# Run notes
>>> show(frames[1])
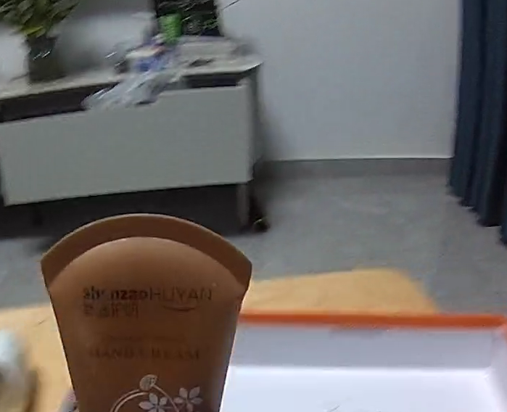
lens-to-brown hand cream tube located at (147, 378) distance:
12 cm
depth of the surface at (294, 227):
149 cm
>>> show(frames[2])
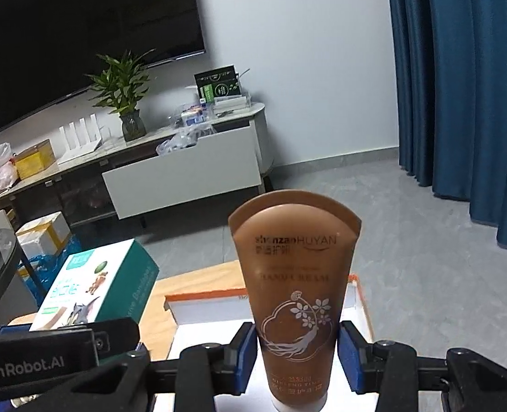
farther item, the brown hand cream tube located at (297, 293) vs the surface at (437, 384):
the brown hand cream tube located at (297, 293)
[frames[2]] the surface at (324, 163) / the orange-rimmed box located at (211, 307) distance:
147 cm
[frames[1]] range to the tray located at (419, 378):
37 cm
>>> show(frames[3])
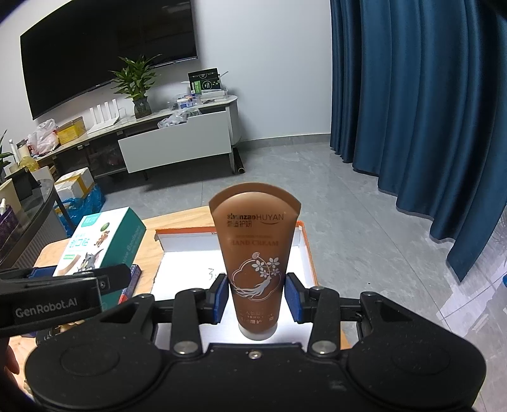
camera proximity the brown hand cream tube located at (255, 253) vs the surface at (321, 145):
the brown hand cream tube located at (255, 253)
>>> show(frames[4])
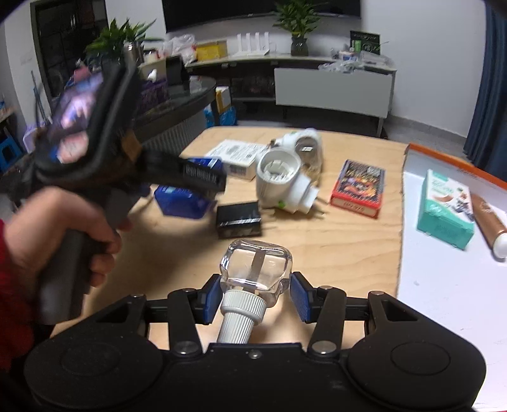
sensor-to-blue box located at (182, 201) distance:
25 cm
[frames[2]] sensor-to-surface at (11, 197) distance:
132 cm
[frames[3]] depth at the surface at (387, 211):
101 cm
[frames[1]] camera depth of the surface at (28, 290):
118 cm
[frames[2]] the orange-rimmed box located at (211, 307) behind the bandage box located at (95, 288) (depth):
21 cm
